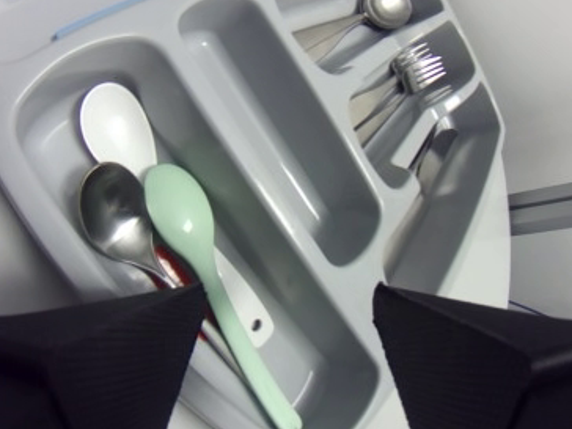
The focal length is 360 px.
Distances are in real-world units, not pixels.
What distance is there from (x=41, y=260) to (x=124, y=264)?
1.29 inches

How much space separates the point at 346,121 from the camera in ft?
0.505

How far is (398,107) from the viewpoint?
26.7 cm

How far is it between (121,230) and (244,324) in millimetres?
70

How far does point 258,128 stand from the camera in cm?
16.4

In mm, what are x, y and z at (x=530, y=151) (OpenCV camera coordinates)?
(514, -128, 617)

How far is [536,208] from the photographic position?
1.466 feet

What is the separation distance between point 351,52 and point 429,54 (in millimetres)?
116

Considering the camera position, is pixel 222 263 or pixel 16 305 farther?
pixel 222 263

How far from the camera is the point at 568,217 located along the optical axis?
401 millimetres

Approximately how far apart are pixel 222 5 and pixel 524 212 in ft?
1.715

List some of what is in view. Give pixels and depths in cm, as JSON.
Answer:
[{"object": "steel spoon", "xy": [112, 206], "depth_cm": 11.6}, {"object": "white spoon", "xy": [120, 128], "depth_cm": 12.4}, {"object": "drawer organizer", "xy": [275, 134], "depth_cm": 16.6}]

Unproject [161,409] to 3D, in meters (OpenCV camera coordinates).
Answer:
(-0.034, 0.053, 0.082)

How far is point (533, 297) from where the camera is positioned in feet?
2.887

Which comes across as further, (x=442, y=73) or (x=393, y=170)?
(x=442, y=73)

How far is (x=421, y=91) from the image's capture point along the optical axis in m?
0.288

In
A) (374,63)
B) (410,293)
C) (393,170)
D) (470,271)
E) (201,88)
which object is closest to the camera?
(410,293)

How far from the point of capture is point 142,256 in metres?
0.123
